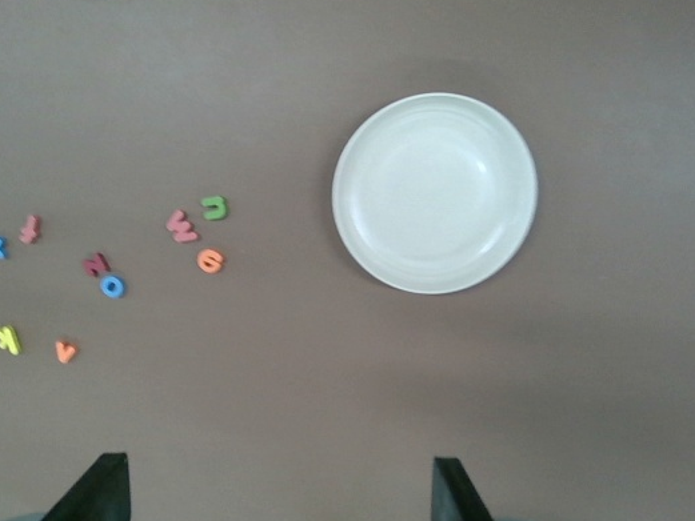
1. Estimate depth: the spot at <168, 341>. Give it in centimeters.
59.1 cm.
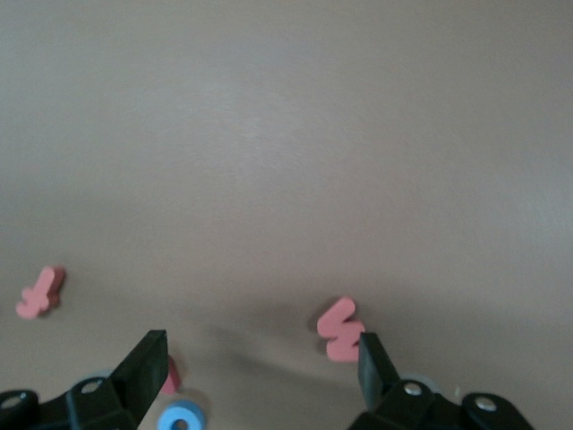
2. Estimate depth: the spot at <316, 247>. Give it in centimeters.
19.8 cm.
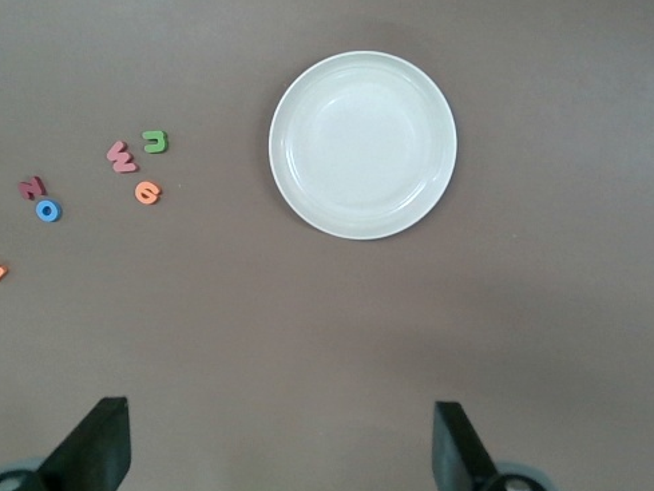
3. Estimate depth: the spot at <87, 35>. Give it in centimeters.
54.9 cm.
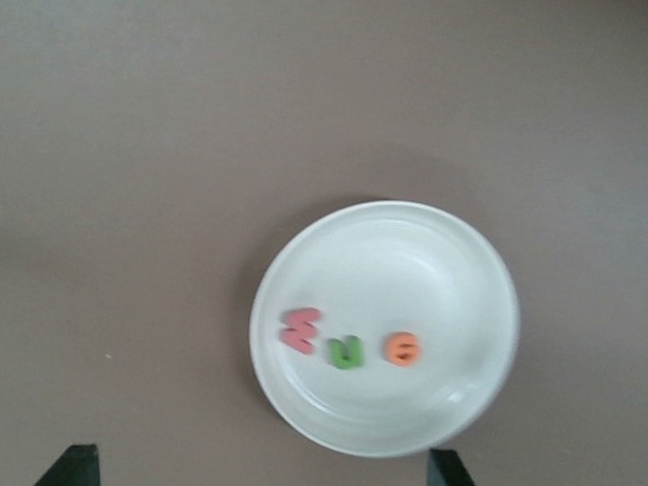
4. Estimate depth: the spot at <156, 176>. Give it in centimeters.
40.2 cm.
